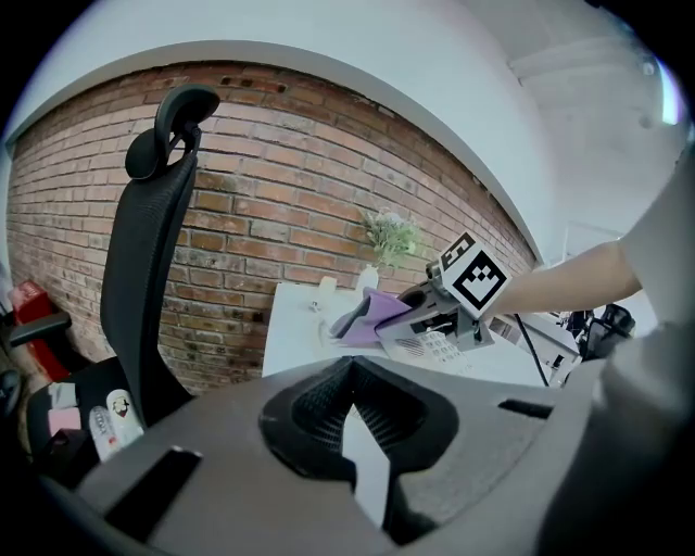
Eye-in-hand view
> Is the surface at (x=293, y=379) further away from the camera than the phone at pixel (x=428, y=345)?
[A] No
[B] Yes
A
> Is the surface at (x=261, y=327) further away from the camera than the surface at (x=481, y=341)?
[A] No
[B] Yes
B
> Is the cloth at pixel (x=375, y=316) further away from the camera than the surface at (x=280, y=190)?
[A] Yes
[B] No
B
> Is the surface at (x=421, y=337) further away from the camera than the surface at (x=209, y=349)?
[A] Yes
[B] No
B
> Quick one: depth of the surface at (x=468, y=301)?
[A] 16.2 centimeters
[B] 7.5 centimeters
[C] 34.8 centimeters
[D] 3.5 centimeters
A
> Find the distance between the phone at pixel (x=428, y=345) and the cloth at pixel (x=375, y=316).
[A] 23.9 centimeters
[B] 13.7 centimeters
B
